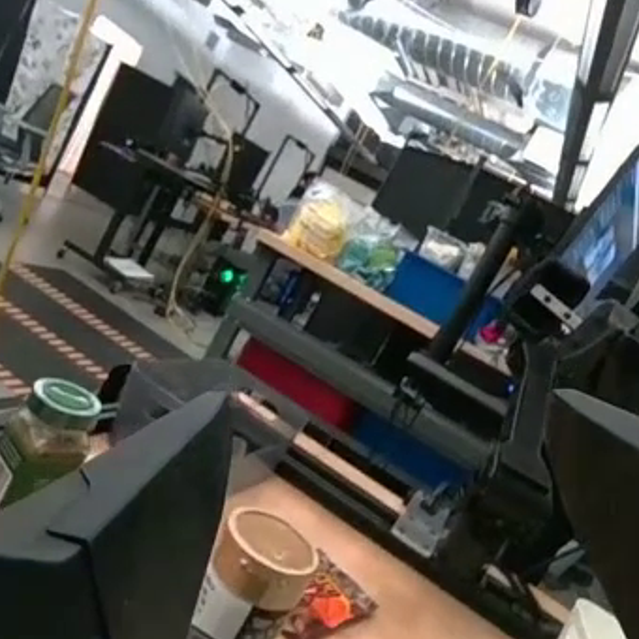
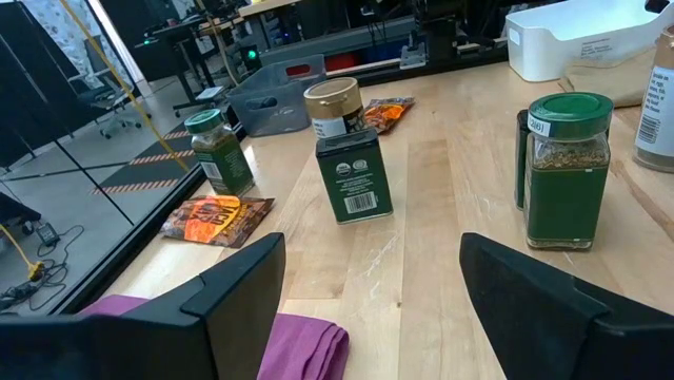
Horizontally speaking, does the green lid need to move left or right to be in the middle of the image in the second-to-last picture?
right
